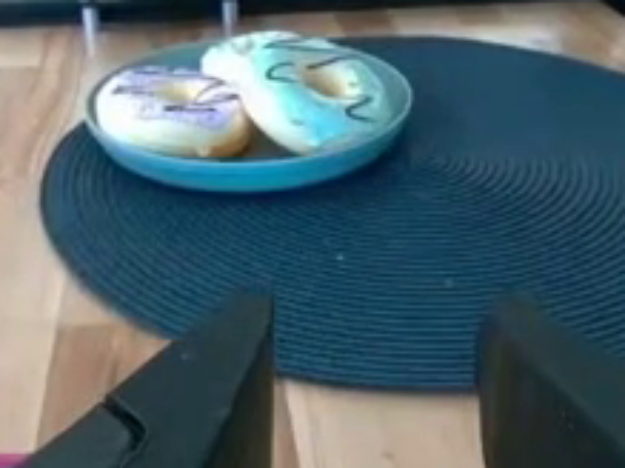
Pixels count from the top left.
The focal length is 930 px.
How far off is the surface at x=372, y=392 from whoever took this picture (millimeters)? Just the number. 348
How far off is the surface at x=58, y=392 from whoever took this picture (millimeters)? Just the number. 350
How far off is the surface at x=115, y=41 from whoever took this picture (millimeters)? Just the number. 683
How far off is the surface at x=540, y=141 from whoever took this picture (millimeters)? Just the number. 523
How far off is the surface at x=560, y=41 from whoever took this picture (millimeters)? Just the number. 684
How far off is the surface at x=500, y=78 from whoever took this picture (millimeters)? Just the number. 605
